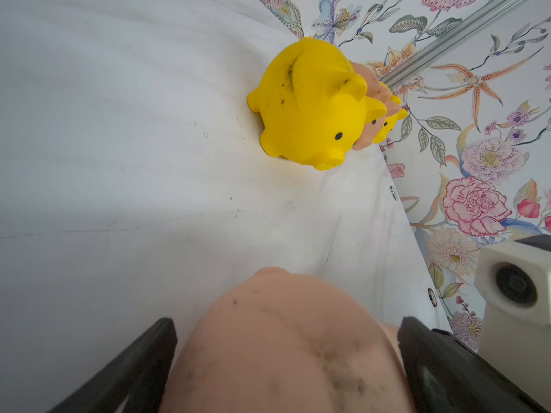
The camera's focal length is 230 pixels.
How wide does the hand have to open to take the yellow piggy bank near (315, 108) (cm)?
The yellow piggy bank near (315, 108): about 10.3 cm.
